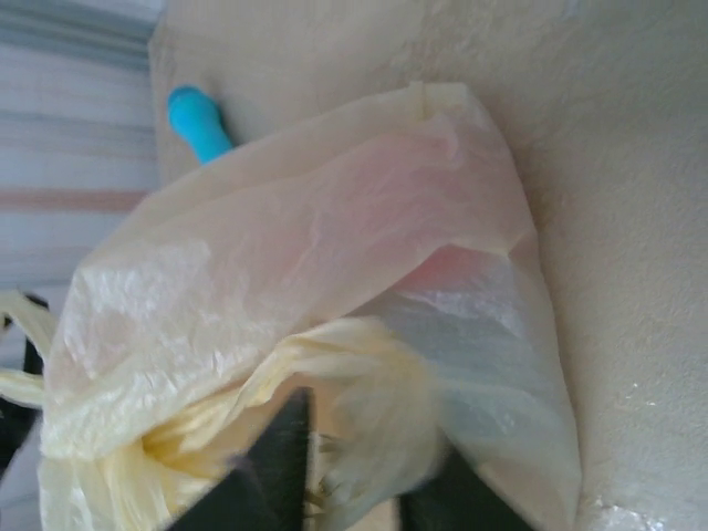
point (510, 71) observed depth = 19cm
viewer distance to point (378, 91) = 26cm
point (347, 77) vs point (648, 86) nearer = Point (648, 86)
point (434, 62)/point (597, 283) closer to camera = Point (597, 283)
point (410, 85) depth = 23cm
